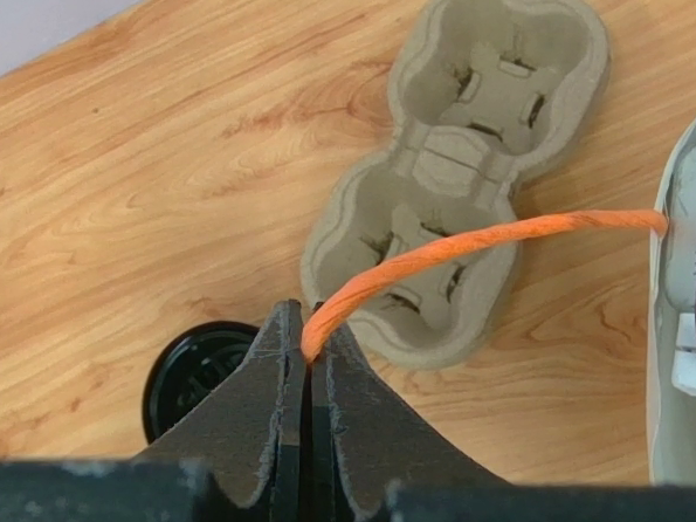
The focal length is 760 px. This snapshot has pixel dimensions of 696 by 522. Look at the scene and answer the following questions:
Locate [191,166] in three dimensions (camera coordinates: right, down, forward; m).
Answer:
(-0.108, -0.065, 0.517)

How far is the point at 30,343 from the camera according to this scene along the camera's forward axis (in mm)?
527

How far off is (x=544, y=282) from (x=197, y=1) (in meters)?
0.315

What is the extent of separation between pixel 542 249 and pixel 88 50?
36.3cm

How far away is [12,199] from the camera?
554mm

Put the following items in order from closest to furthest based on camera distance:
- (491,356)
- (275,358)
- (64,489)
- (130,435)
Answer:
(64,489) → (275,358) → (491,356) → (130,435)

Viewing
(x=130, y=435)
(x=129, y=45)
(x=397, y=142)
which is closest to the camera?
(x=397, y=142)

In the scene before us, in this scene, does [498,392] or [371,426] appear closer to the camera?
[371,426]

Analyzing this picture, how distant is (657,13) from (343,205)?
22.1 centimetres

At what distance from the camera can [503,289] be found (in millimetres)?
383

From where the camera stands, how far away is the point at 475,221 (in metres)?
0.409

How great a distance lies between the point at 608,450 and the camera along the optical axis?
41.5 centimetres

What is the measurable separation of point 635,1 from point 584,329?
7.81 inches

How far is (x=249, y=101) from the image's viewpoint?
0.513m

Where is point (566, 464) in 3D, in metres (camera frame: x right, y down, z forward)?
(0.117, 0.109, 0.420)

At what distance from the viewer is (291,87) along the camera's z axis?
1.662 feet

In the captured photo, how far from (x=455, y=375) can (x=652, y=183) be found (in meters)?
0.155

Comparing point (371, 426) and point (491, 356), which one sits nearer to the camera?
point (371, 426)

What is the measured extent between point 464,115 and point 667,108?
0.375ft

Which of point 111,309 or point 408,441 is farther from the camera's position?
point 111,309

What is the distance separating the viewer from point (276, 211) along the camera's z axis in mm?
493

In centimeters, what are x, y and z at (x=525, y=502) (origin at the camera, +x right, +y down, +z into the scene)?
(0.7, 1.0, 3.3)

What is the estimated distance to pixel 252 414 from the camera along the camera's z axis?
0.088m
